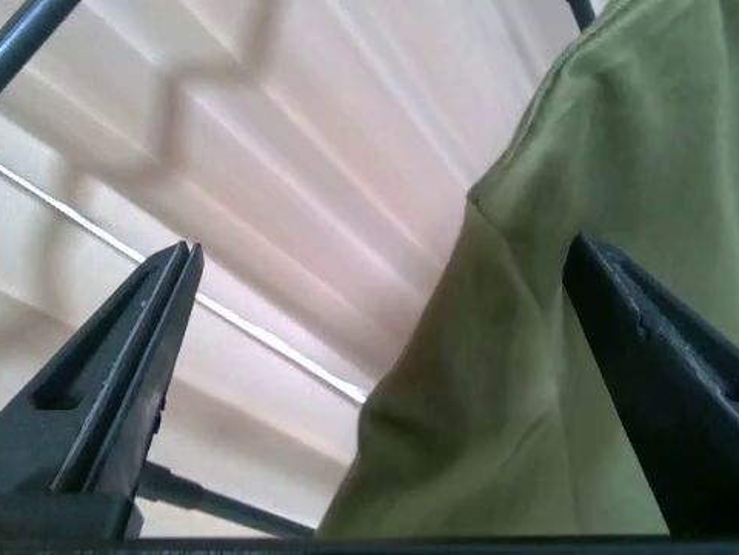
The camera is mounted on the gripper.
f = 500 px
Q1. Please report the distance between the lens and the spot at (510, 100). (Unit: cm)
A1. ~86.6 centimeters.

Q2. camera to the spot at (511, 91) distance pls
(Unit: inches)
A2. ~33.9 inches.

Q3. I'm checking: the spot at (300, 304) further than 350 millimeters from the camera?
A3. Yes.

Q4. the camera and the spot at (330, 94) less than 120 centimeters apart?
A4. Yes.

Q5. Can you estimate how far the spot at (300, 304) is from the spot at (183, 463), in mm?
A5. ~274 millimeters.

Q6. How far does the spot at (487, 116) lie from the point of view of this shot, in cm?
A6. ~85.5 centimeters.

